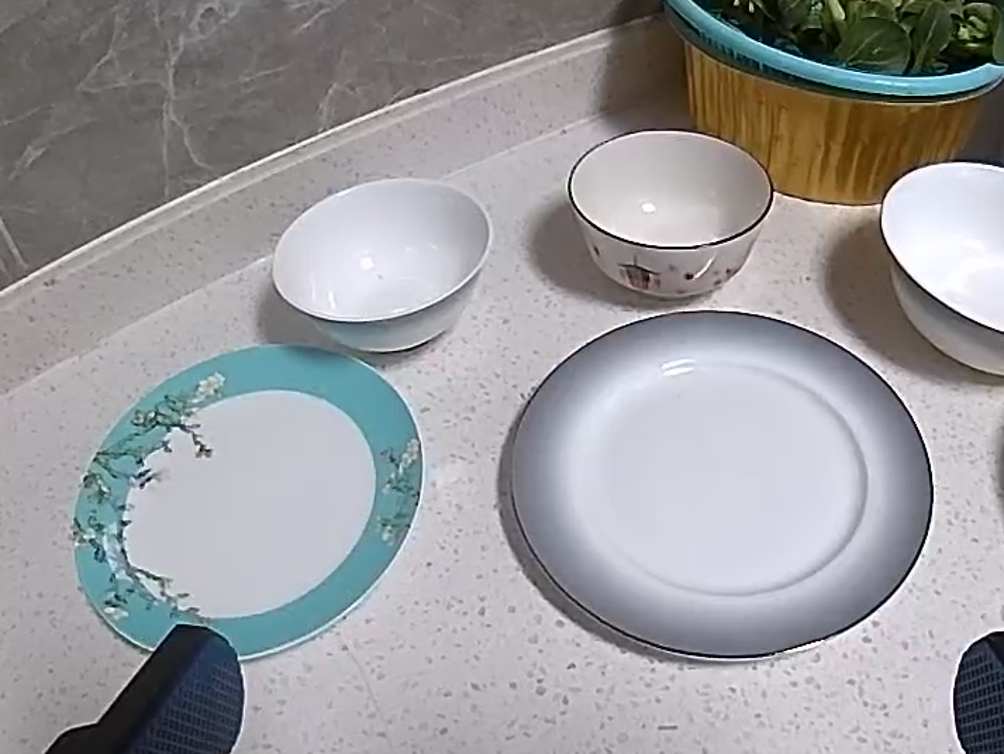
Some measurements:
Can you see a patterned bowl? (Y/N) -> Y
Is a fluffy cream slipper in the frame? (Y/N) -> N
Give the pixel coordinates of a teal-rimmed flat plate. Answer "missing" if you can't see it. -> <248, 501>
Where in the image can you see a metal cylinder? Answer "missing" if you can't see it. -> missing
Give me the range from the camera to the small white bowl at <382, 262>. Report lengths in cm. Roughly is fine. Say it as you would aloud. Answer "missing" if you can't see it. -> fifty-eight centimetres
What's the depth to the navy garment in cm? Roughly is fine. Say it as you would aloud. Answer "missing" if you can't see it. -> missing
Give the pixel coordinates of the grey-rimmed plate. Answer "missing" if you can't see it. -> <720, 481>
